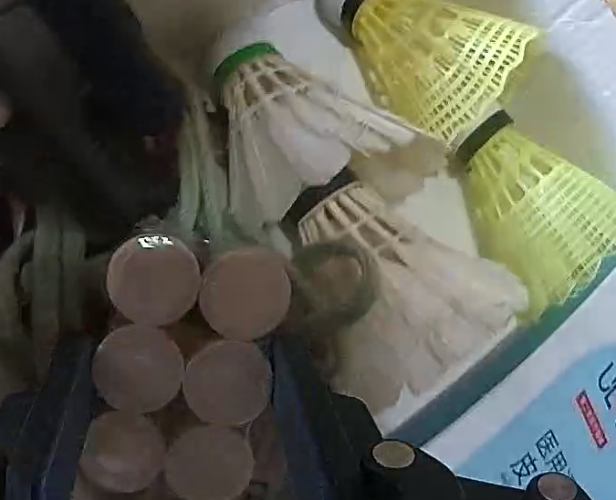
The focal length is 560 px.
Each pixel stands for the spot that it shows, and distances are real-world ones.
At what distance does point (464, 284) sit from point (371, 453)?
0.074 meters

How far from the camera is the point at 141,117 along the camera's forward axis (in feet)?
0.410

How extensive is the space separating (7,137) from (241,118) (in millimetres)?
72

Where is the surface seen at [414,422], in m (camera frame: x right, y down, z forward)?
(0.034, 0.052, 0.162)

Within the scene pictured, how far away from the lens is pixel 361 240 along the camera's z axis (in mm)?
147

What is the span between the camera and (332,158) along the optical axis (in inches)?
5.60

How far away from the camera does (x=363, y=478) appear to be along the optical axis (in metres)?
0.080

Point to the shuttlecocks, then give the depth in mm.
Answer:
(449, 59), 167 mm

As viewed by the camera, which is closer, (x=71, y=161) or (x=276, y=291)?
(x=71, y=161)

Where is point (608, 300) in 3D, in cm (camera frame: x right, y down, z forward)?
(10.6, 1.9, 17.6)

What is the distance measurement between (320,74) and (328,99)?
0.146 feet

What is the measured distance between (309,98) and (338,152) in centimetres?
1.9

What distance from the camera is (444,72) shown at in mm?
168

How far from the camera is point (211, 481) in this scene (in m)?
0.123

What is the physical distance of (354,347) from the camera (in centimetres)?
14.2

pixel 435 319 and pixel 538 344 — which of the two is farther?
pixel 538 344

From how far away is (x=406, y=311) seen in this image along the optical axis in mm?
144

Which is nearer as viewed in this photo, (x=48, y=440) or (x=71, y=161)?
(x=48, y=440)
